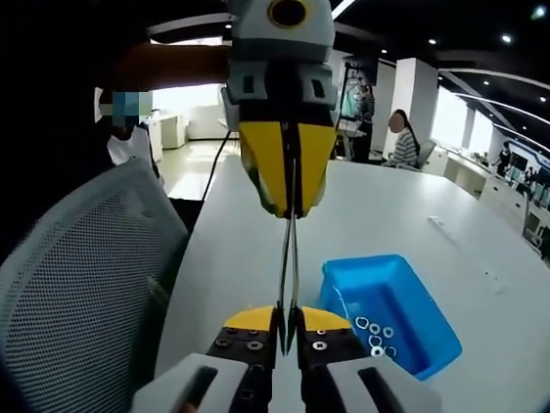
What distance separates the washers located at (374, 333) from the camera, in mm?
186 millimeters.
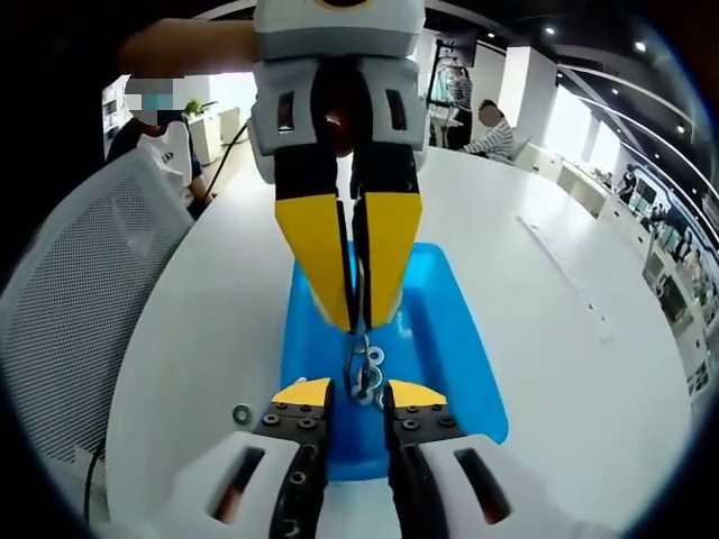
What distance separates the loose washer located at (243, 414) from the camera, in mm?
132 millimeters.
